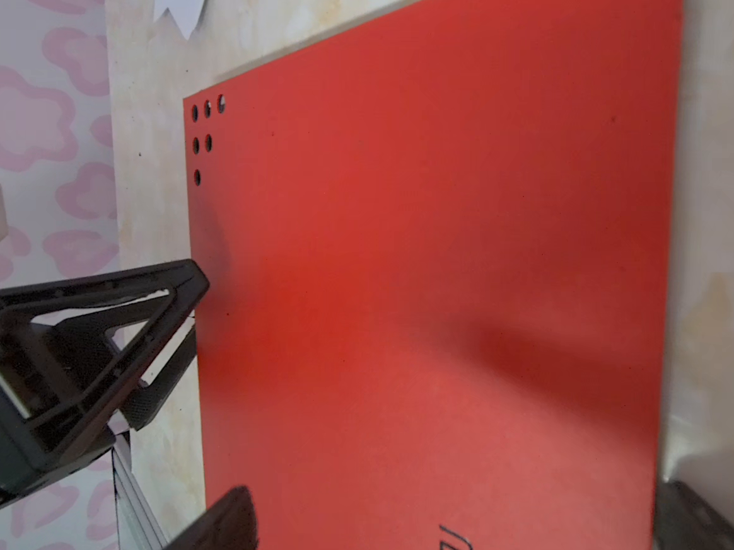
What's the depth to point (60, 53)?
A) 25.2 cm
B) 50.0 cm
B
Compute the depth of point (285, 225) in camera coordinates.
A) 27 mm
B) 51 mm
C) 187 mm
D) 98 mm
C
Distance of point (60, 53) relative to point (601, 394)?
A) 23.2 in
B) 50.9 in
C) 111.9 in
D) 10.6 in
A
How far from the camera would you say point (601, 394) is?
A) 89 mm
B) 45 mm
A
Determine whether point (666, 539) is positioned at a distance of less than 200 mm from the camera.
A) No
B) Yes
B
